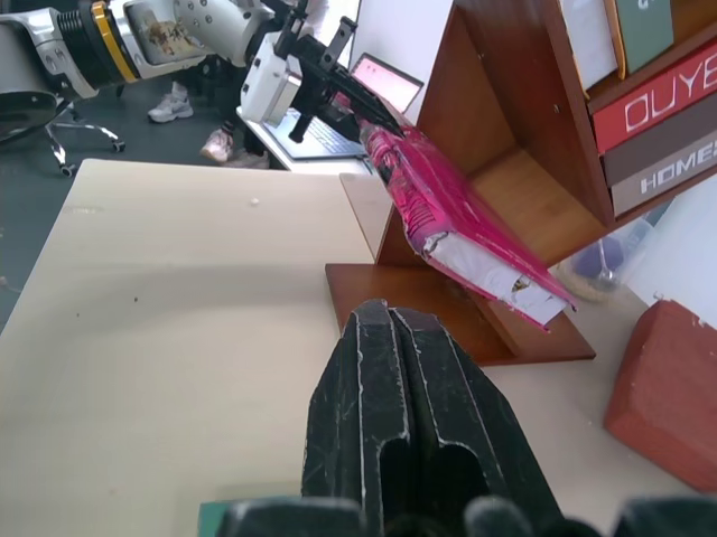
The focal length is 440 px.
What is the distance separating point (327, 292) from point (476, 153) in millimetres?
231

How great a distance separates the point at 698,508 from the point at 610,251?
1.967 ft

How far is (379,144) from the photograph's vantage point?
0.31 m

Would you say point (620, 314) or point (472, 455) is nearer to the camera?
point (472, 455)

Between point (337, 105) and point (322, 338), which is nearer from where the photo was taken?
point (337, 105)

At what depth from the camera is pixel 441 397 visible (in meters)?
0.06

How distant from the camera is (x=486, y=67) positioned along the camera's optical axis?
42.0 centimetres

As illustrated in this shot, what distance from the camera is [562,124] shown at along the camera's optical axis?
1.039ft

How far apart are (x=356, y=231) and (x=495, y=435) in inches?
22.41

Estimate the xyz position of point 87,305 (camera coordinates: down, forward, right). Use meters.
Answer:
(0.036, 0.425, -0.257)

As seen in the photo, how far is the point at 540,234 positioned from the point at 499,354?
0.14 m

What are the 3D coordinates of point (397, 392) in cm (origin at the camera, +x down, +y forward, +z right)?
(1.8, 6.4, 0.6)

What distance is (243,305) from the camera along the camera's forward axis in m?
0.47

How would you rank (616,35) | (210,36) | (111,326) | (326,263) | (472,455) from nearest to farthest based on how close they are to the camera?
(472,455) → (616,35) → (210,36) → (111,326) → (326,263)

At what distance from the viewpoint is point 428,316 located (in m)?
0.08

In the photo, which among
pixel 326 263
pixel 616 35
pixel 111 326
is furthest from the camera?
pixel 326 263

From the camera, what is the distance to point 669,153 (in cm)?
33.2

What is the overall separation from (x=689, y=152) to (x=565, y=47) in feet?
0.54

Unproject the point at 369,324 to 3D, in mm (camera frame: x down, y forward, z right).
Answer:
(10, 77, 3)

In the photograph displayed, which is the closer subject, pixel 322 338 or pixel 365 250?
pixel 322 338

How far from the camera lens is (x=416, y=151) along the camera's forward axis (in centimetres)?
32.5

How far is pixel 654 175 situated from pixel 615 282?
28.4 cm

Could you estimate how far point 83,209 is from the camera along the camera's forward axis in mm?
536
